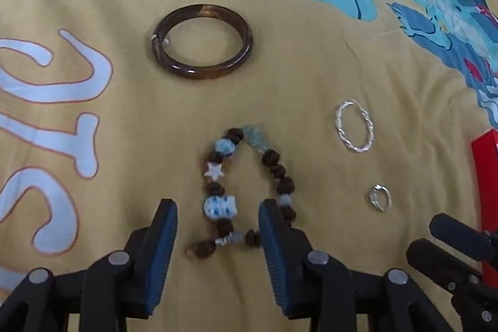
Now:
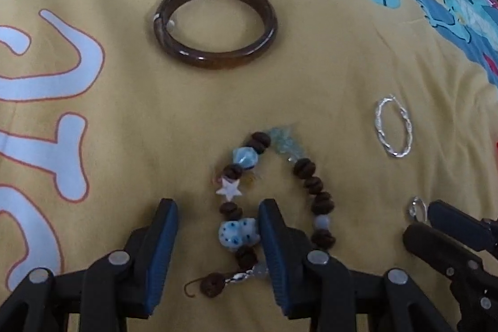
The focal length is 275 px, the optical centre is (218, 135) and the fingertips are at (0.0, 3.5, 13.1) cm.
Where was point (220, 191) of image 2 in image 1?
[206, 173]
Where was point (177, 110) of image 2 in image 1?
[171, 111]
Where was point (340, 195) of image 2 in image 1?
[300, 179]
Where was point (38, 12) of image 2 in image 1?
[57, 31]
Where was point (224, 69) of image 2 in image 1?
[208, 80]
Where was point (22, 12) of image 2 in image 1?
[43, 30]
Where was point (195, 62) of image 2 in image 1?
[185, 74]
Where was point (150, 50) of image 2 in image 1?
[149, 64]
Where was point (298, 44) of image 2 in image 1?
[271, 58]
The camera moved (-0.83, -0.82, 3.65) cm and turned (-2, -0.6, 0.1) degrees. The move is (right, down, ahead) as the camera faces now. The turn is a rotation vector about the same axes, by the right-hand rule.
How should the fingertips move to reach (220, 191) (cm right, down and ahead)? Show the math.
In image 1: (206, 173)
Lens distortion: small
Corrected for the turn = (206, 173) rotated by (2, 0.6, -0.1) degrees = (209, 163)
Shift in y = 163 - 191 = -28 px
Pixels from centre = 163 - 135 = 28 px
Depth = (focal length × move down - pixels from centre × move ahead) / shift = (275 × (-0.82) - 28 × 3.65) / (-28) = (-225.5 - 102.2) / (-28) = -327.7 / (-28) = 11.7 cm
Right of the camera = (x - centre x) × depth / focal length = (220 - 218) × 11.7 / 275 = 0.1 cm
Down from the camera = (y - centre y) × depth / focal length = (191 - 135) × 11.7 / 275 = 2.4 cm
Offset = (right, down, depth) - fingertips = (0.1, 2.4, 11.7) - (0.0, 3.5, 13.1) = (0.1, -1.1, -1.4) cm
Between the fingers? maybe
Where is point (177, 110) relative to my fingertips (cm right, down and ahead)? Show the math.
In image 1: (171, 111)
Lens distortion: small
Corrected for the turn = (171, 111) rotated by (2, 0.6, -0.1) degrees = (174, 101)
Shift in y = 101 - 110 = -9 px, too small to triangulate
Estimated depth ≈ 12.9 cm
Right of the camera = (x - centre x) × depth / focal length = (177 - 218) × 12.9 / 275 = -1.9 cm
Down from the camera = (y - centre y) × depth / focal length = (110 - 135) × 12.9 / 275 = -1.2 cm
Offset = (right, down, depth) - fingertips = (-1.9, -1.2, 12.9) - (0.0, 3.5, 13.1) = (-1.9, -4.7, -0.2) cm
Between the fingers? no
